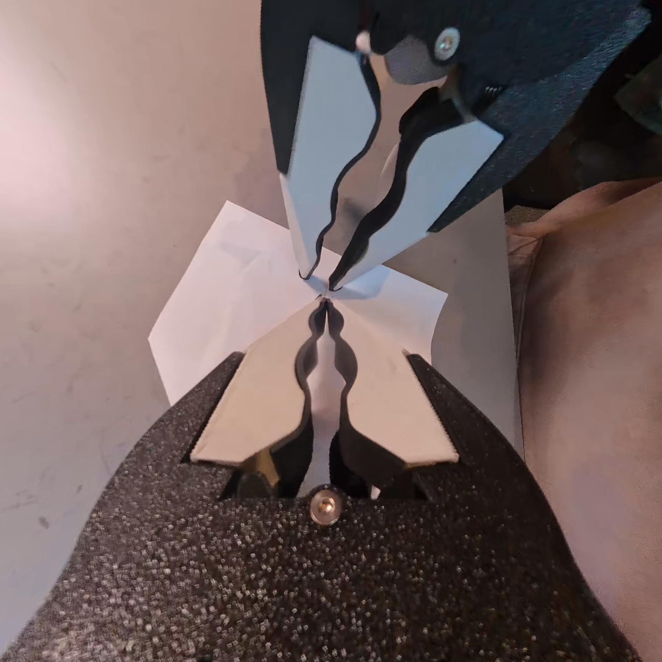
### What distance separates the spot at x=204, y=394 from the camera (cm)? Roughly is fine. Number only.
8

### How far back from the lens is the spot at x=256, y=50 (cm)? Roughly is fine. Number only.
18

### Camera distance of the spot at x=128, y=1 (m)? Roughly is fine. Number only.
0.16

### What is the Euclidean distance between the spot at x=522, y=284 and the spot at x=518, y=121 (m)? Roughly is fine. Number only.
0.16

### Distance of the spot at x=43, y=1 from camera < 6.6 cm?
no

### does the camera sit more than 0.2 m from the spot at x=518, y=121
no

